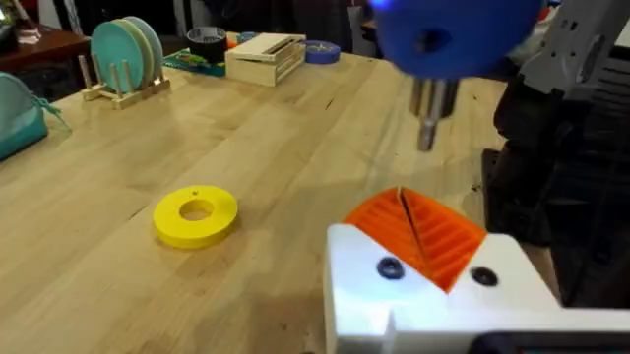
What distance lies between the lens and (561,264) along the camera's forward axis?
378 millimetres

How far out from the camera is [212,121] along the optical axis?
598 millimetres

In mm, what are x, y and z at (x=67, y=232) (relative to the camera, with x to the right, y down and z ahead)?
(-257, 55, 376)

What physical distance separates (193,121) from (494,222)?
470 mm

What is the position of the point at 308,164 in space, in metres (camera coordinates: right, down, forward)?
(-0.005, -0.023, 0.514)

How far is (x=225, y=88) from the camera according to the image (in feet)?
2.33

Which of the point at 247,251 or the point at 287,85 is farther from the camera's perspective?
the point at 287,85

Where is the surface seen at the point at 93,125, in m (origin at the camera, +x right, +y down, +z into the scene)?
(-0.341, -0.086, 0.558)

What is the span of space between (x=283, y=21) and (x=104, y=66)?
1.20m

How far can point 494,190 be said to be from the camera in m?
0.47

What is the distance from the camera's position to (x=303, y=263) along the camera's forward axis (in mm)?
366

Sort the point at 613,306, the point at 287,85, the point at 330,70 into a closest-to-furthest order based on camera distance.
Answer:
1. the point at 613,306
2. the point at 287,85
3. the point at 330,70

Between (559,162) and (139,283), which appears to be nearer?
(139,283)

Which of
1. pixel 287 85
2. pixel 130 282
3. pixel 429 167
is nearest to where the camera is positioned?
pixel 130 282

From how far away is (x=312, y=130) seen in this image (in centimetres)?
59.9

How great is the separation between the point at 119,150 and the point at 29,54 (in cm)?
87.2

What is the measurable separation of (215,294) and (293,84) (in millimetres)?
535

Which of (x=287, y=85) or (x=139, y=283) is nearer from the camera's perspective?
(x=139, y=283)

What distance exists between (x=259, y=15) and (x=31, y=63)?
0.92 metres

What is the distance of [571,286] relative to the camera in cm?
35.7

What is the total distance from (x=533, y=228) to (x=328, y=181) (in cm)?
24.8

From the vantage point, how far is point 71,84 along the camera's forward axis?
8.684ft

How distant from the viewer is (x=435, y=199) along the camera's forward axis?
0.47m
